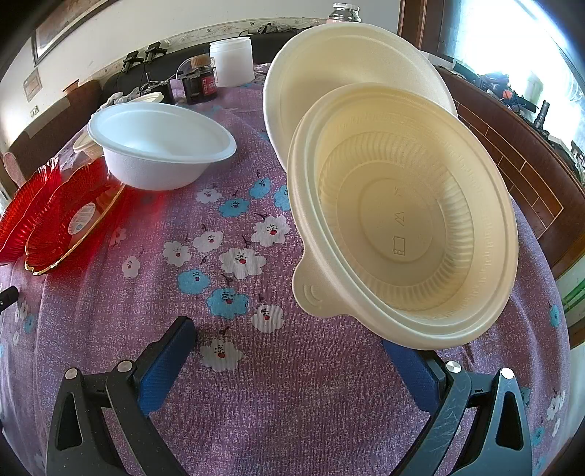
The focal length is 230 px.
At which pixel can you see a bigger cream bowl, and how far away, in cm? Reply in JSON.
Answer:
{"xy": [351, 73], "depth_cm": 12.1}

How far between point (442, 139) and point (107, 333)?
25.4 centimetres

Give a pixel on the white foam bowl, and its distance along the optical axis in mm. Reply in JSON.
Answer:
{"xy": [161, 147], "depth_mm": 179}

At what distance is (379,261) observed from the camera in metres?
0.122

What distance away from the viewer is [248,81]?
351 mm

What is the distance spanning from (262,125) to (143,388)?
260mm

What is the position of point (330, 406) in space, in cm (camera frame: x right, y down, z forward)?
(2.0, 7.4, 8.9)

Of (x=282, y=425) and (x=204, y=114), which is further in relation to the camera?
(x=204, y=114)

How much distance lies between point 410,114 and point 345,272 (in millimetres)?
115

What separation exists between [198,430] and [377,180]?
0.563 feet

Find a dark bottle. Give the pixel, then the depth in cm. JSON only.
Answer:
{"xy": [201, 84], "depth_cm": 27.7}

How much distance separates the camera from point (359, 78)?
12.4cm

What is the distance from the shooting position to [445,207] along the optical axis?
0.400 ft

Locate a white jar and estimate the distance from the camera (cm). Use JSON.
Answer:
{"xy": [232, 62], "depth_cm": 30.2}

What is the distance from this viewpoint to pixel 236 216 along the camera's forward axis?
15.3cm

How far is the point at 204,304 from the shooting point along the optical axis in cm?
11.9

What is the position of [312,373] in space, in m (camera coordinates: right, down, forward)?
(0.012, 0.059, 0.099)

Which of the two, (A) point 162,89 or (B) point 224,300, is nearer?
(B) point 224,300

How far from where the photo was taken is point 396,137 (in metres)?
0.115

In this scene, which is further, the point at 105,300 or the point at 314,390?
the point at 105,300

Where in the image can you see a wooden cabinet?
(512, 147)

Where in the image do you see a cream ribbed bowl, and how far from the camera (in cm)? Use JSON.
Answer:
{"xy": [402, 220], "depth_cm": 12.5}

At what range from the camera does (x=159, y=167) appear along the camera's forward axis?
121mm
